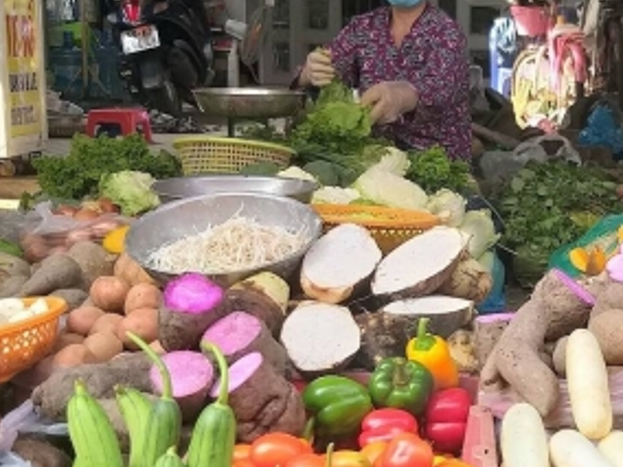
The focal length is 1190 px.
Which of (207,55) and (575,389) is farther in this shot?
(207,55)

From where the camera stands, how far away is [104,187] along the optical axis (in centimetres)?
510

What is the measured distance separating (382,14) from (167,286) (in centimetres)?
291

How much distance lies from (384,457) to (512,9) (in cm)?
1036

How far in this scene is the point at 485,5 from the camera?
14.3m

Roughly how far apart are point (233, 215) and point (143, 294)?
54 cm

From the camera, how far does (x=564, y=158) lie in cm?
703

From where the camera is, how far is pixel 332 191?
183 inches

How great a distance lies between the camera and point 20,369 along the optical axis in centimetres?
313

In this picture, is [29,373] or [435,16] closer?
[29,373]

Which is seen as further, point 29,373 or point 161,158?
point 161,158

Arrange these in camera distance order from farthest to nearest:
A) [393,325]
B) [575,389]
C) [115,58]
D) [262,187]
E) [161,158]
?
1. [115,58]
2. [161,158]
3. [262,187]
4. [393,325]
5. [575,389]

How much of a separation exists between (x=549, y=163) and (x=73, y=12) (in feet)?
22.0

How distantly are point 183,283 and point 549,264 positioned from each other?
7.48ft

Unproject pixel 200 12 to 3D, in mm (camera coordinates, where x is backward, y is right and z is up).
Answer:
(-11778, -1065, 2150)

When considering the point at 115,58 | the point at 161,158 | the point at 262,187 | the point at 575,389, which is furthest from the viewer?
the point at 115,58

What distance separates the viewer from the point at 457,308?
11.6ft

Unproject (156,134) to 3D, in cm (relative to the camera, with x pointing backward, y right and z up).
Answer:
(-937, -119, 76)

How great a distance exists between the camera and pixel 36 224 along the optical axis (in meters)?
4.78

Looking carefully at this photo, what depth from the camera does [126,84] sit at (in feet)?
38.7

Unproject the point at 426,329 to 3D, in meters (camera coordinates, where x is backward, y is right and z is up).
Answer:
(-3.42, 0.33, -0.28)

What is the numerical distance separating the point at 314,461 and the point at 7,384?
1.07 meters

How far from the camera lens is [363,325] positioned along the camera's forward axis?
3402 millimetres
